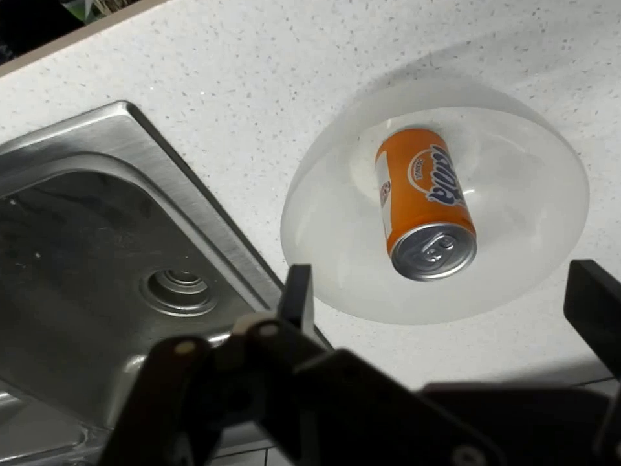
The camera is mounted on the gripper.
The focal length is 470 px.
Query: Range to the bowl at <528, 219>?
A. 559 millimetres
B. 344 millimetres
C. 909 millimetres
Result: B
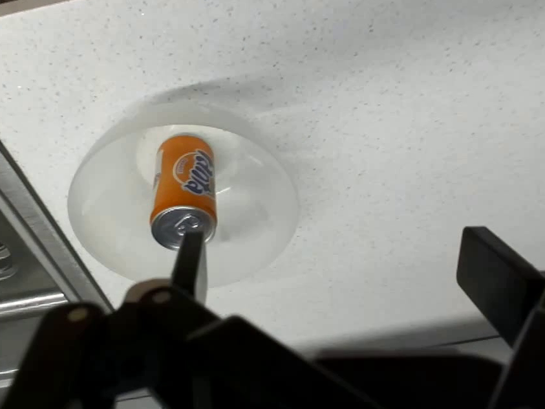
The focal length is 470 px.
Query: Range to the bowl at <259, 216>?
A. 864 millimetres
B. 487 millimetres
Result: B
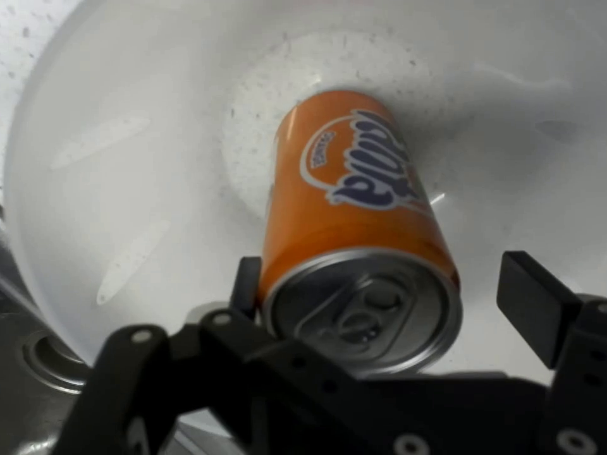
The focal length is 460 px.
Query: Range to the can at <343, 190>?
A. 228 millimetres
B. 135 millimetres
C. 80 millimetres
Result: B
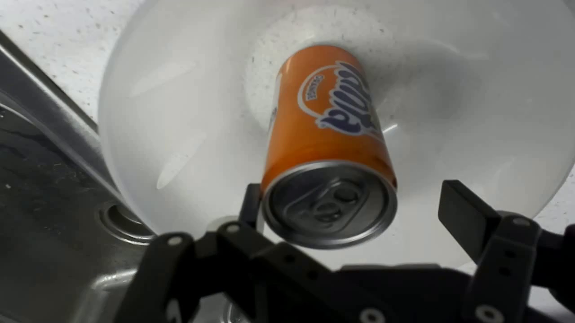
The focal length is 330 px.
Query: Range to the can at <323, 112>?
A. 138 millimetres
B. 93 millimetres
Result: A
